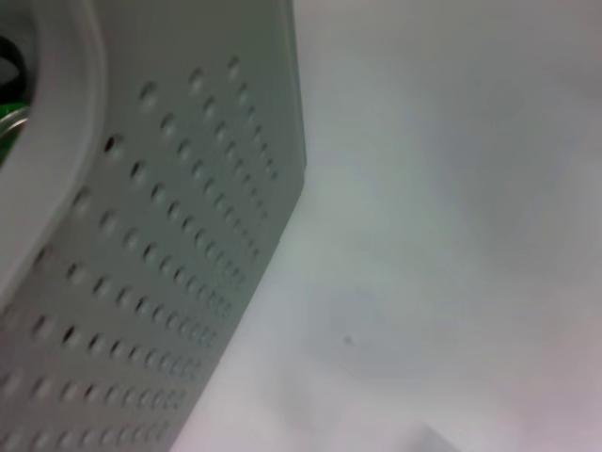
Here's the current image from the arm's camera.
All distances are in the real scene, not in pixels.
(1) Report the point-to-point distance between the spot at <499, 171> and the spot at <14, 410>. Use a full sentence.
Solution: From the spot at <499, 171> to the spot at <14, 410> it is 7.8 inches.
(2) the depth at the spot at <22, 384>? Use a full sentence.
Solution: The spot at <22, 384> is at a depth of 3.7 inches.
(3) What's the depth of the spot at <14, 410> in this frame? Use a full sentence.
Solution: The distance from the camera to the spot at <14, 410> is 3.7 inches.
(4) Estimate, in the real 3D scene, the distance from the spot at <307, 19> to the spot at <206, 241>. Use a full sentence.
Solution: A straight line from the spot at <307, 19> to the spot at <206, 241> would be 6.4 inches long.
(5) What is the depth value of the spot at <206, 241>? Use a full sentence.
Solution: The spot at <206, 241> sits 5.6 inches from the camera.
(6) What is the Euclidean distance between the spot at <410, 300> and the spot at <403, 438>? Use a full sentence.
Solution: A string stretched from the spot at <410, 300> to the spot at <403, 438> would measure 2.0 inches.
(7) Looking at this photo, what's the depth of the spot at <410, 300>? Use a full sentence.
Solution: The distance from the camera to the spot at <410, 300> comes out to 8.8 inches.
